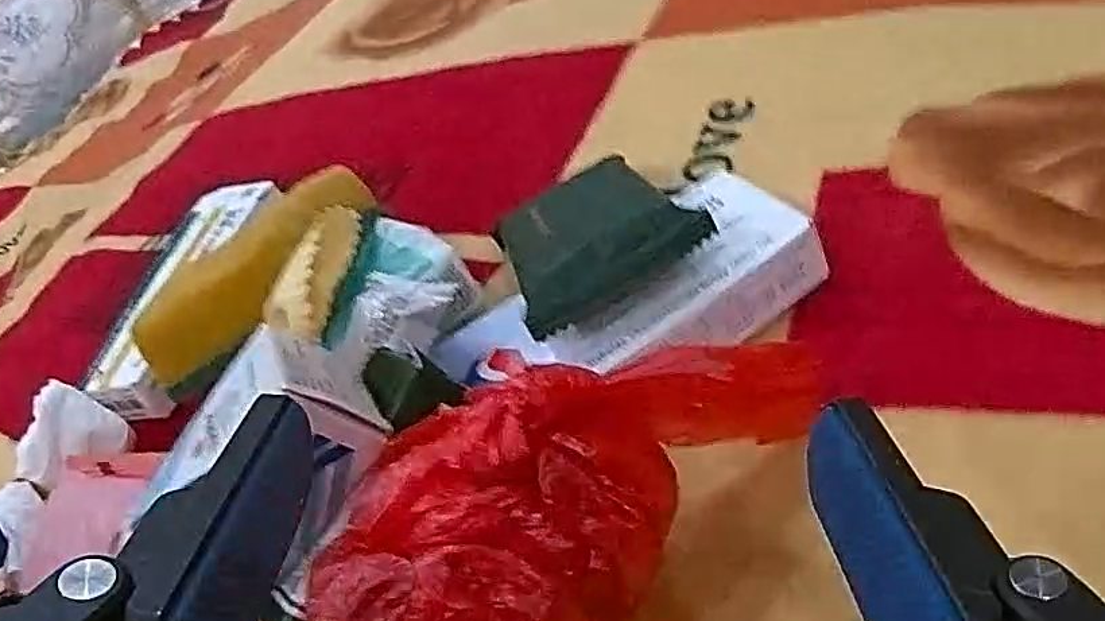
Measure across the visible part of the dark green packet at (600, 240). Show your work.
Real size ≈ 4.8 cm
Edges: (519, 289), (680, 193)
Size in pixels = sqrt((680 - 519)^2 + (289 - 193)^2) = 187 px
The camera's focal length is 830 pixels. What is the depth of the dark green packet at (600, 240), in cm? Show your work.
Distance = focal length * real size / size in pixels = 830 * 4.8 / 187 = 21.3 cm
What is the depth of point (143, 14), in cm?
108.7
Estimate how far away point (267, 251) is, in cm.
21.7
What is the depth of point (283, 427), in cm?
11.0
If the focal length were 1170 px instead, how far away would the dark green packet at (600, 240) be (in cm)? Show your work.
Distance = focal length * real size / size in pixels = 1170 * 4.8 / 187 = 30.0 cm
